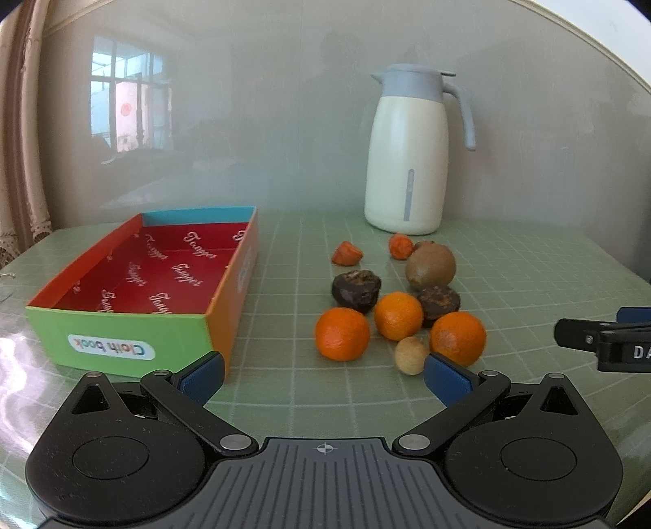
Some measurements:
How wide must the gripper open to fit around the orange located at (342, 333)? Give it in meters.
0.038
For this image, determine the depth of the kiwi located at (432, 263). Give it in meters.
0.283
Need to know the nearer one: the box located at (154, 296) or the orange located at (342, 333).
orange
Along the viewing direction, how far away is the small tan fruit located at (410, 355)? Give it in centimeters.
19.2
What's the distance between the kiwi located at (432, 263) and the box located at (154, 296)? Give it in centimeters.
27.8
